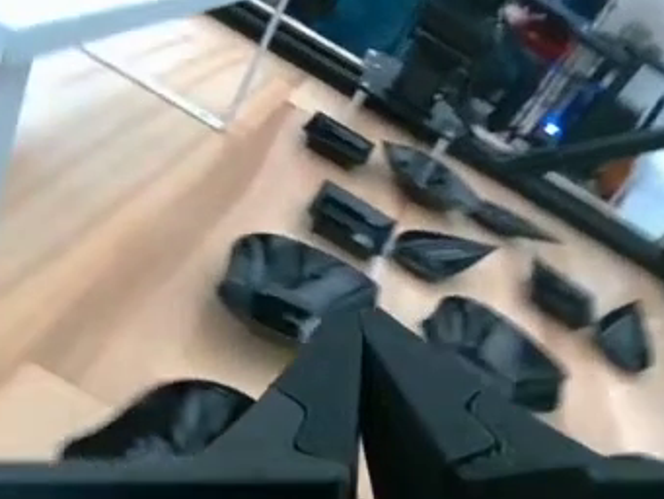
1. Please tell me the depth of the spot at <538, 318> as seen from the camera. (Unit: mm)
523
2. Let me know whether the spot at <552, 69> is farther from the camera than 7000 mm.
No.
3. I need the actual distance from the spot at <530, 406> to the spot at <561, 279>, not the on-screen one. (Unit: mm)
211
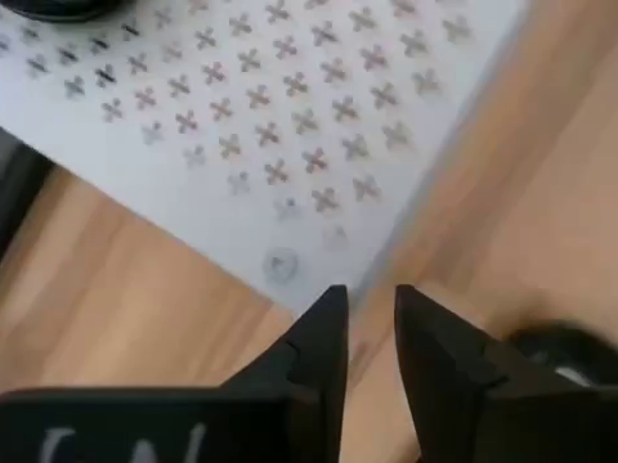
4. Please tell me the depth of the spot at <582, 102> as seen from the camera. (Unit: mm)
221
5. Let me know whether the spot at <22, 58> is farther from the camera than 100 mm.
Yes.
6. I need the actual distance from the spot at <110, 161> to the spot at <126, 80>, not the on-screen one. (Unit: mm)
24
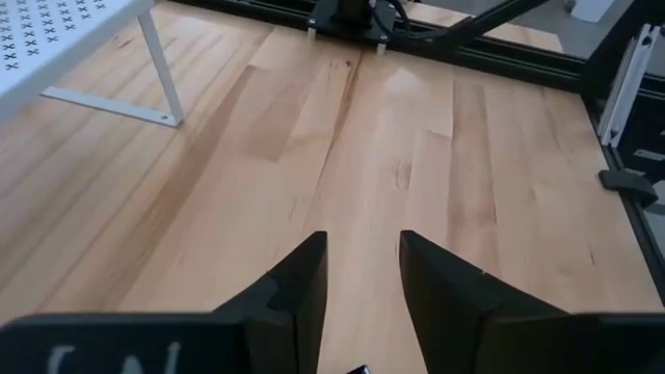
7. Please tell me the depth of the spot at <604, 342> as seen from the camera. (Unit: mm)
35
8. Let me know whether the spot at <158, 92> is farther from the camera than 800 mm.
No.
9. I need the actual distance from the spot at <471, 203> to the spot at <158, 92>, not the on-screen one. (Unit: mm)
388
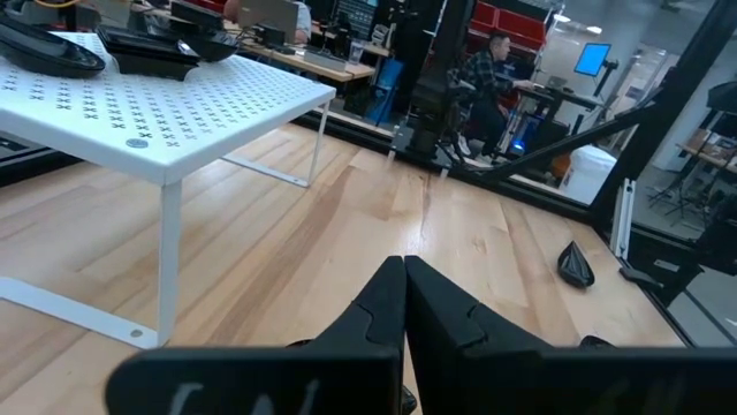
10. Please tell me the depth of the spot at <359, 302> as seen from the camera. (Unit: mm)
76
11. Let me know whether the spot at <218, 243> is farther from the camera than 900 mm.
No.
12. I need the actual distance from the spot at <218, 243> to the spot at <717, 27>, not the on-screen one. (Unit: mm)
790
